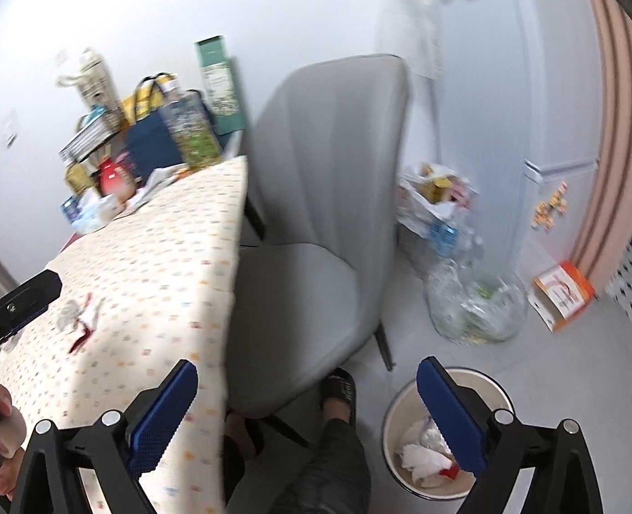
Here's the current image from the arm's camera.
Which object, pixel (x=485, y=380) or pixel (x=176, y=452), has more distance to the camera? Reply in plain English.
Probably pixel (x=485, y=380).
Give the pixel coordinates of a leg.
(x=333, y=477)
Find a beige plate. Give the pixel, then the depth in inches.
I don't see a beige plate.
